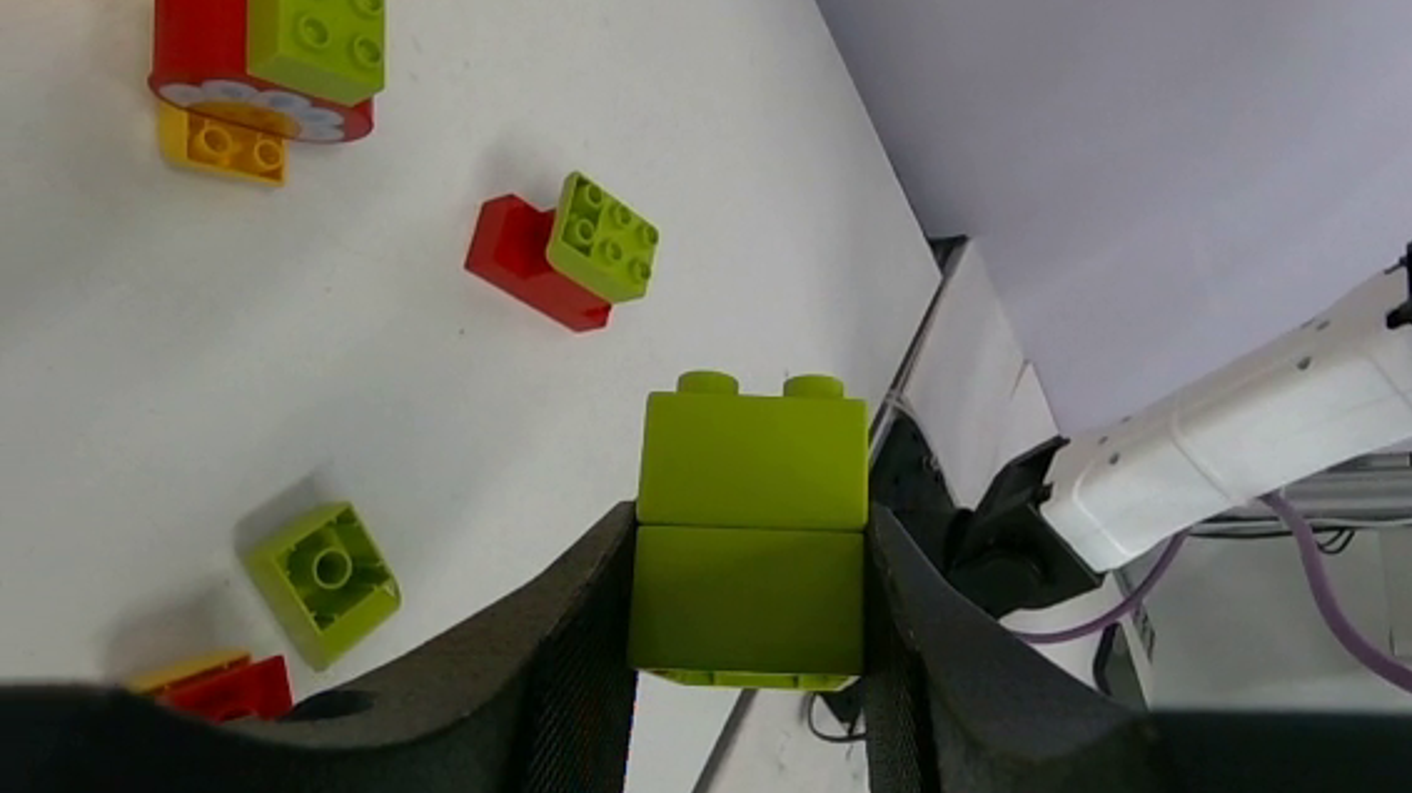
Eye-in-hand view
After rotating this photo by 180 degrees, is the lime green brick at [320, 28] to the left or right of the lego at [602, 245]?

right

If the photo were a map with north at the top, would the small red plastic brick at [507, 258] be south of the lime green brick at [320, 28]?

yes

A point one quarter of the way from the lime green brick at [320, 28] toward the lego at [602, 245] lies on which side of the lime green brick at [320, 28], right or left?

right

